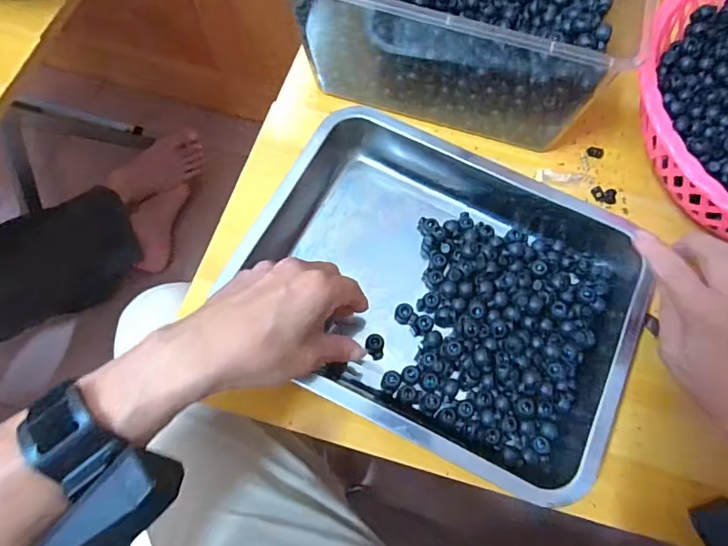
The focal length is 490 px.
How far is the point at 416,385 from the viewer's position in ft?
1.340

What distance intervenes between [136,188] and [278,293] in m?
0.702

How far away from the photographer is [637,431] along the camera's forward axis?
393 mm

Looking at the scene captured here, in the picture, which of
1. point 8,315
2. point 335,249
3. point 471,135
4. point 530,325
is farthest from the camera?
point 8,315

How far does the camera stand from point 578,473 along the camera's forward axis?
33.8cm

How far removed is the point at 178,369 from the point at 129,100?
3.369 ft

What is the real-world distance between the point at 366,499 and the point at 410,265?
0.529 metres

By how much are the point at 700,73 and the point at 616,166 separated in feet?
0.345

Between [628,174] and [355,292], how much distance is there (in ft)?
1.060

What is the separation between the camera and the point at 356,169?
472mm

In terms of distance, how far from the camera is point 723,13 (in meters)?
0.444

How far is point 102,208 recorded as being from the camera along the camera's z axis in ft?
2.831

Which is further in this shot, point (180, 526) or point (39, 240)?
point (39, 240)

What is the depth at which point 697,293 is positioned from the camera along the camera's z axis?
327mm

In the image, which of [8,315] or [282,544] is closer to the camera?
[282,544]

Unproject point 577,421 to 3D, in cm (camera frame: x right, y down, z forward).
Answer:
(17.0, 11.7, 37.9)

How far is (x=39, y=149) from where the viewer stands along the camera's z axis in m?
1.066

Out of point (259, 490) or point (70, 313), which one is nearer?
point (259, 490)

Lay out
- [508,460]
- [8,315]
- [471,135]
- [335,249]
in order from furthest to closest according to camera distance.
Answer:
[8,315]
[471,135]
[335,249]
[508,460]

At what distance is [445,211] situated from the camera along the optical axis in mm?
455

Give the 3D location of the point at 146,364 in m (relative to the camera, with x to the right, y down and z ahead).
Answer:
(-0.123, 0.052, 0.285)

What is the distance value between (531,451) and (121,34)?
113.3 centimetres

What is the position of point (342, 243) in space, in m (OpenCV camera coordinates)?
(-0.018, -0.027, 0.454)
